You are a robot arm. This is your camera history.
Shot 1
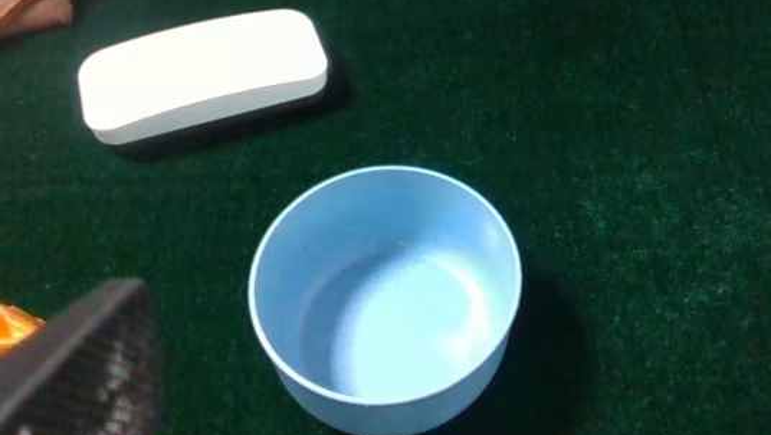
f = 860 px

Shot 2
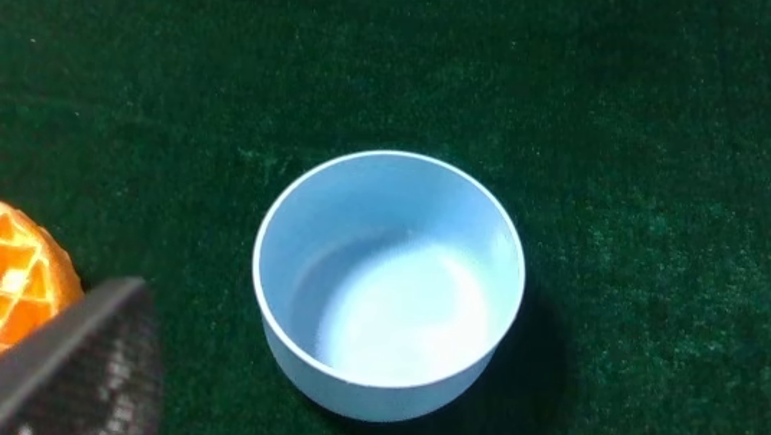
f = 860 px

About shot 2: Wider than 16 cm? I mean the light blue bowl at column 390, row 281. no
